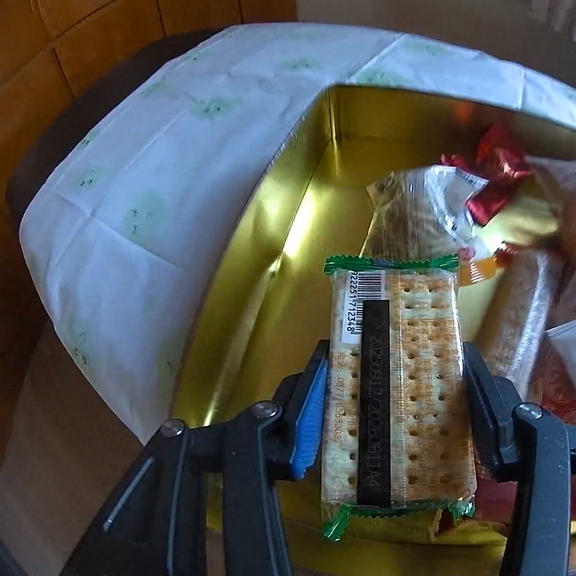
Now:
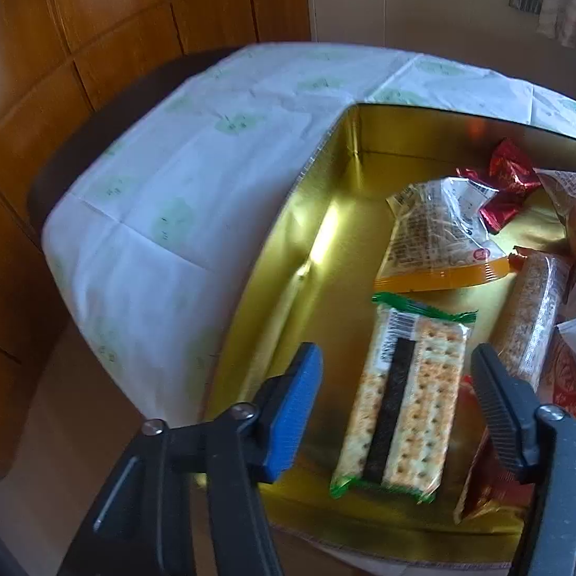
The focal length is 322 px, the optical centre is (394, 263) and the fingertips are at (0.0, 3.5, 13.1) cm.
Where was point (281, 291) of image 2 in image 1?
[252, 289]
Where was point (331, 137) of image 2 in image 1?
[306, 120]
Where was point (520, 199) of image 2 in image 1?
[509, 190]
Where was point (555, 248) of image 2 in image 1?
[547, 243]
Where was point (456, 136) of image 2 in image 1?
[441, 120]
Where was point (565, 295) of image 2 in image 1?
[557, 297]
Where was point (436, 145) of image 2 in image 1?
[420, 130]
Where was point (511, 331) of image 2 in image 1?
[498, 336]
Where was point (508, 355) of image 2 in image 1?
[494, 363]
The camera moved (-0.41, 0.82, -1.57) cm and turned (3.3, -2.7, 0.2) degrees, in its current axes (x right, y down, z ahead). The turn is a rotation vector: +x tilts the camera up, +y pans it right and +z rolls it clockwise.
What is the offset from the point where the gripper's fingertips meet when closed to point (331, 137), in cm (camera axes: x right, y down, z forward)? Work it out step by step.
In image 1: (306, 120)
Lens distortion: too large to triangulate
Depth ≈ 21.2 cm
Right of the camera ≈ -4.5 cm
Down from the camera ≈ -8.9 cm
Offset = (right, down, depth) - fingertips = (-4.5, -8.9, 21.2) - (0.0, 3.5, 13.1) = (-4.5, -12.4, 8.1) cm
Would closing now pinch that exact spot? no
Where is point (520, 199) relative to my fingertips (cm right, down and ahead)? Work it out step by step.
In image 1: (509, 190)
Lens distortion: small
With the camera's turn undone = (509, 190) rotated by (-3.3, 2.7, -0.2) degrees = (525, 208)
Shift in y = 208 - 199 = 9 px, too small to triangulate
Depth ≈ 23.0 cm
Right of the camera ≈ 9.6 cm
Down from the camera ≈ -4.9 cm
Offset = (right, down, depth) - fingertips = (9.6, -4.9, 23.0) - (0.0, 3.5, 13.1) = (9.6, -8.4, 9.9) cm
Would closing now pinch that exact spot? no
